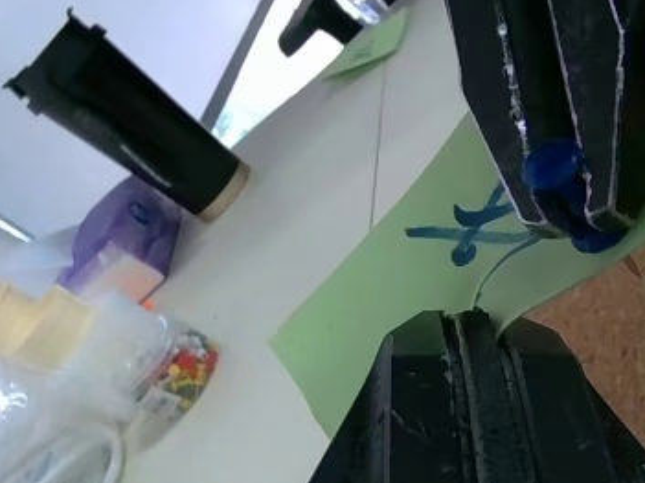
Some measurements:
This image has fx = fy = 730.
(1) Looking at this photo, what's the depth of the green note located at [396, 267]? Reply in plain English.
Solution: From the viewpoint of this photo, the green note located at [396, 267] is 12.3 cm away.
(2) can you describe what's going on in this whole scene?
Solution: a black gripper is reaching over a white surface, with a pale green piece of paper with blue marks on it between its jaws. off to the left there's a dark tumbler, a purple and white box, and a clear container with small colorful bits inside. the whole view is tilted at an angle.
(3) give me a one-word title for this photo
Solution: workspace
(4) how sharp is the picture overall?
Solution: it's a bit soft and grainy, with some washed-out bright areas on the left.
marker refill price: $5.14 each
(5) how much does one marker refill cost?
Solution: one marker refill costs $5.14.
